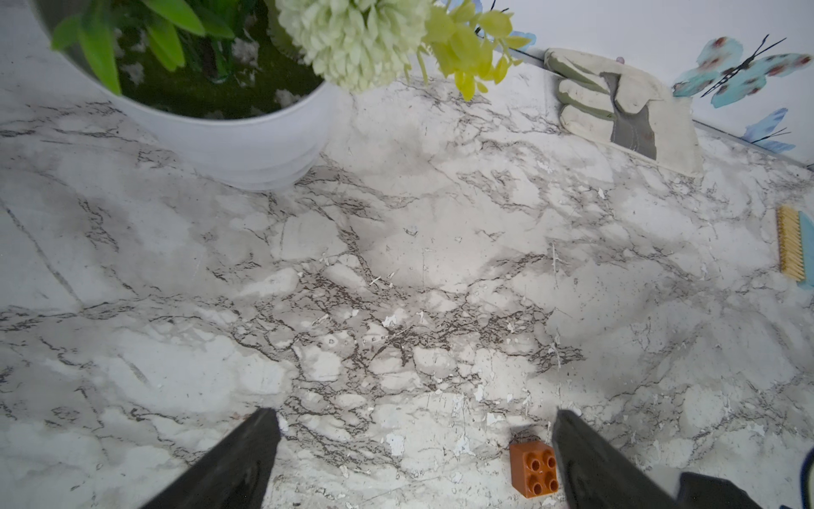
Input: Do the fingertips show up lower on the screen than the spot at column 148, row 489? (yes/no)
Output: No.
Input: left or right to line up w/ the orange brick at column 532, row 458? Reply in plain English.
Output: In this image, the orange brick at column 532, row 458 sits on the gripper's right.
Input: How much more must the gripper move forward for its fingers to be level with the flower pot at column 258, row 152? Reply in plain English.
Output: Looking down the gripper's axis, the fingertips are behind the flower pot at column 258, row 152 by 3.8 inches.
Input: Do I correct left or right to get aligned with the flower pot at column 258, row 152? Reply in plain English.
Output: The flower pot at column 258, row 152 is positioned to the gripper's left.
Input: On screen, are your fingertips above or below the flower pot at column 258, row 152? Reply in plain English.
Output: In the frame, the fingertips are below the flower pot at column 258, row 152.
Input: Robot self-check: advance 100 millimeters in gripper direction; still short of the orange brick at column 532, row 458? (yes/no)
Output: No
